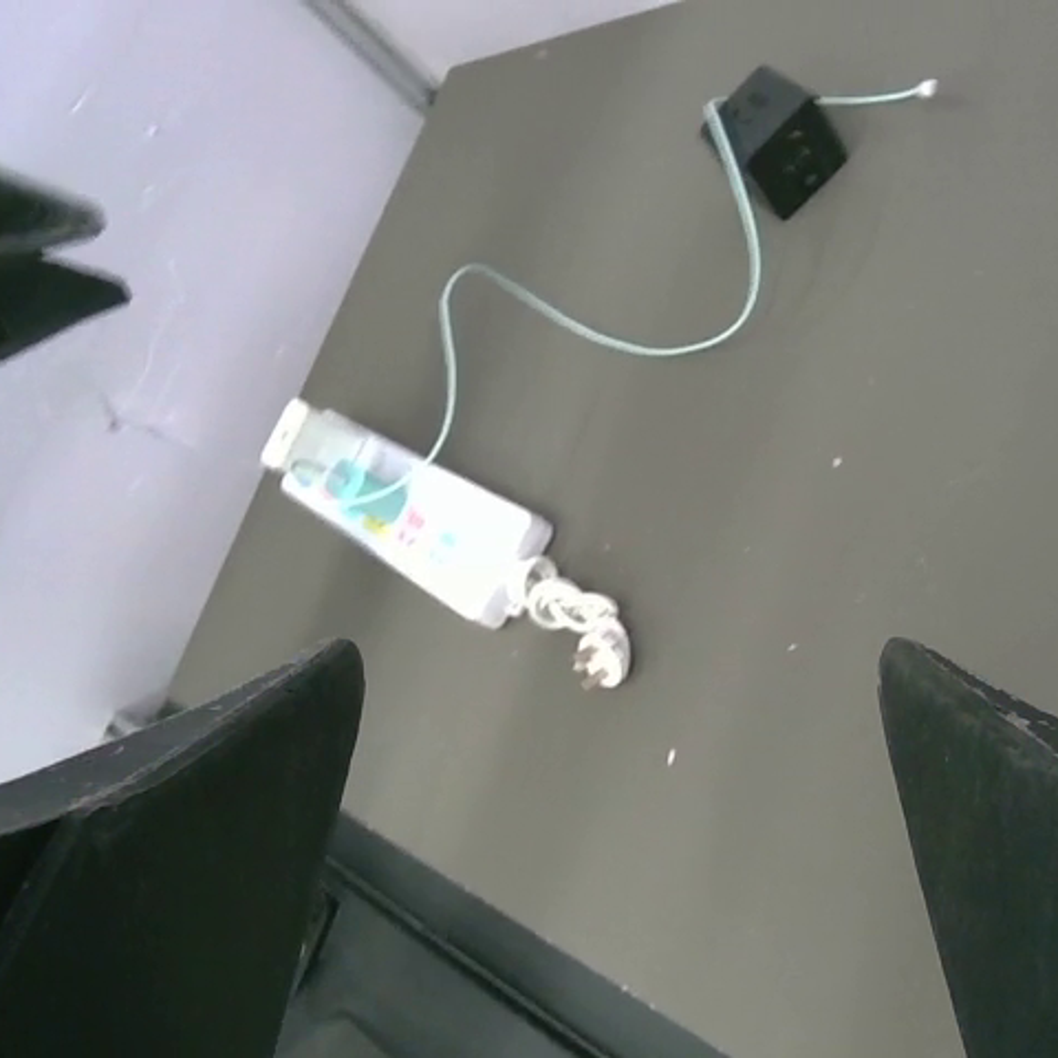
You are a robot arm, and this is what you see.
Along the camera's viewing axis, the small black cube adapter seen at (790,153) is 0.532 m out.
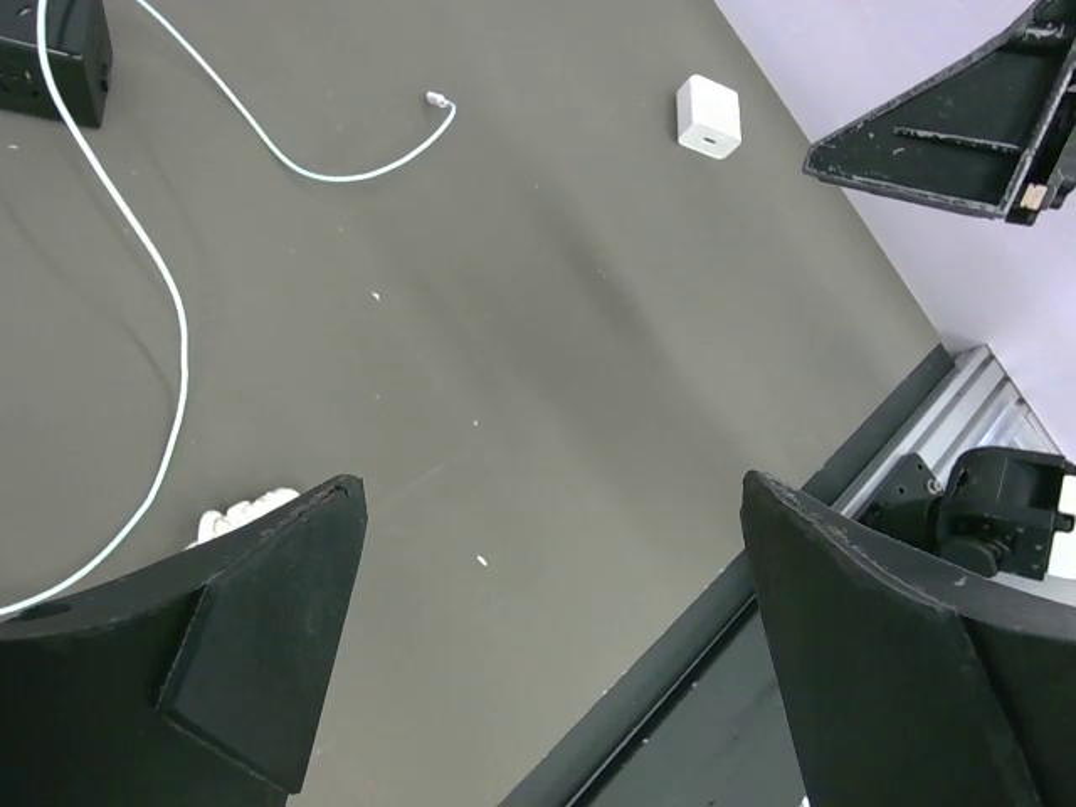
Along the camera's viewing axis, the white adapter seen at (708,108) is 0.598 m out.
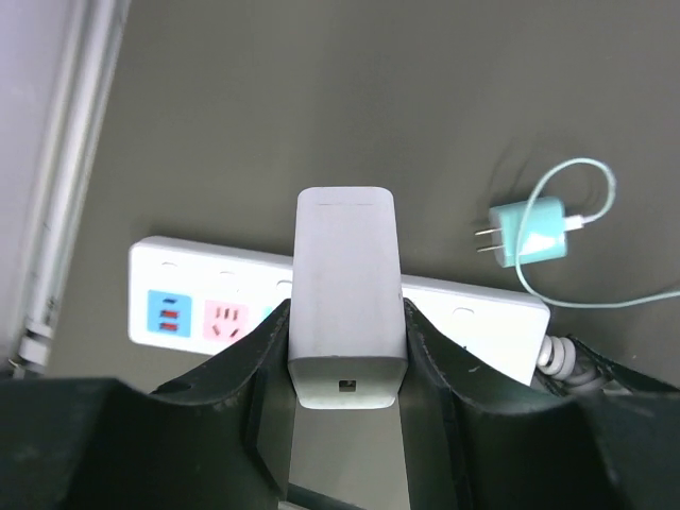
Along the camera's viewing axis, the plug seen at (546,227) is 0.280 m out.
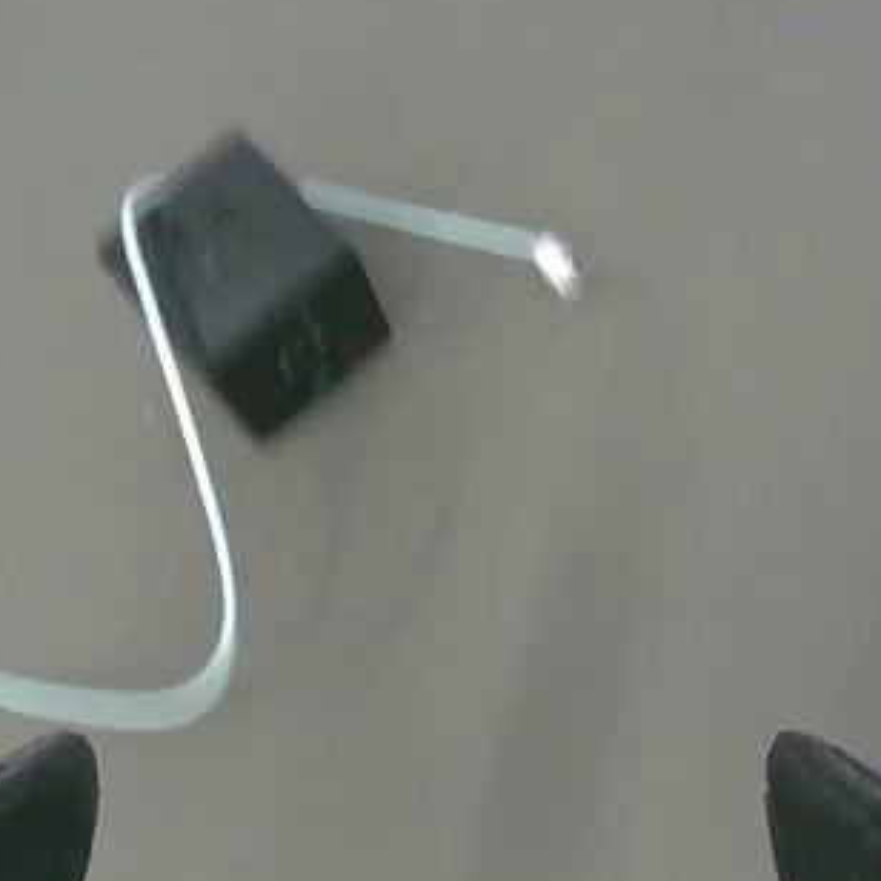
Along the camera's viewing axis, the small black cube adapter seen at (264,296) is 0.322 m out.
